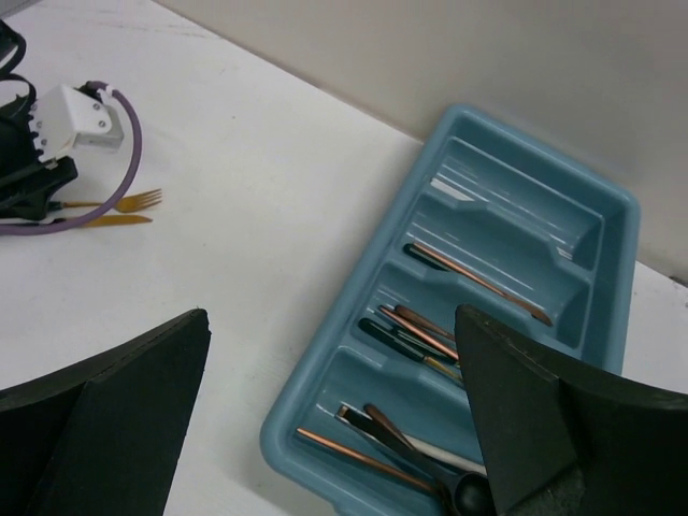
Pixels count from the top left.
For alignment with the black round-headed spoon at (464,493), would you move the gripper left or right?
right
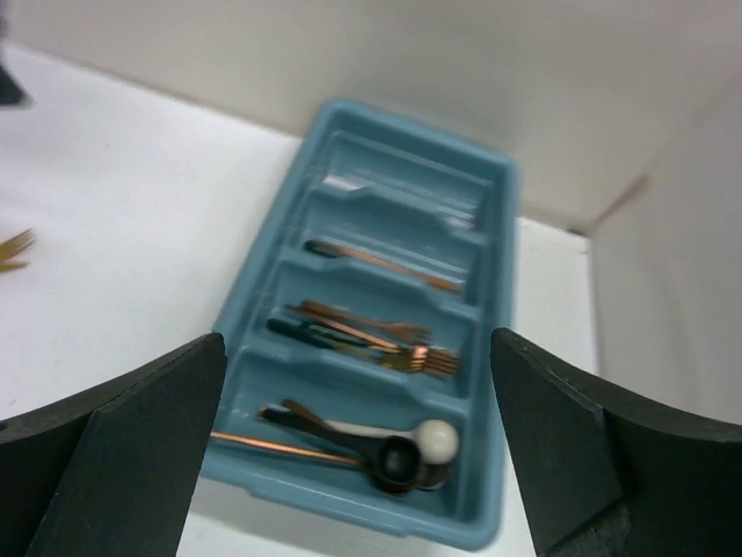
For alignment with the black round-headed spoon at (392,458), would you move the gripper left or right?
right
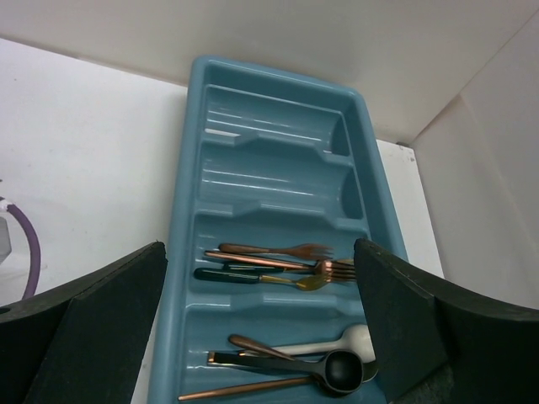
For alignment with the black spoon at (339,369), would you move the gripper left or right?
right
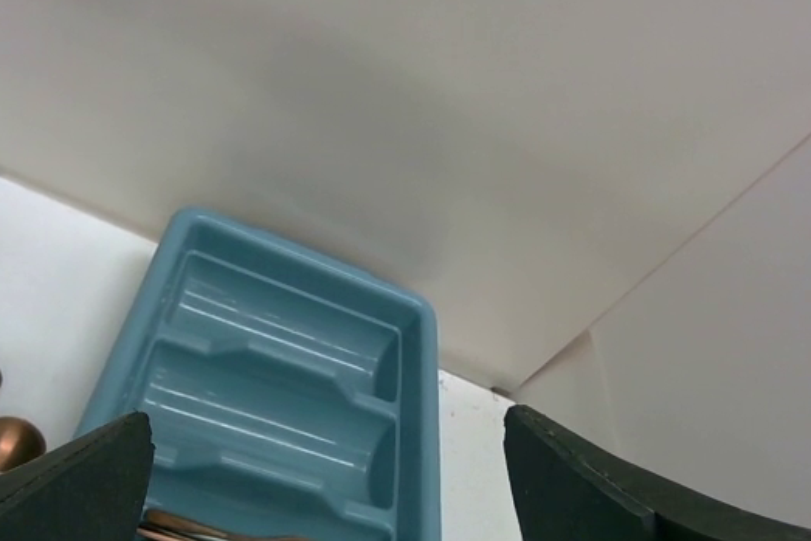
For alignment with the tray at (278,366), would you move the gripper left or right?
left
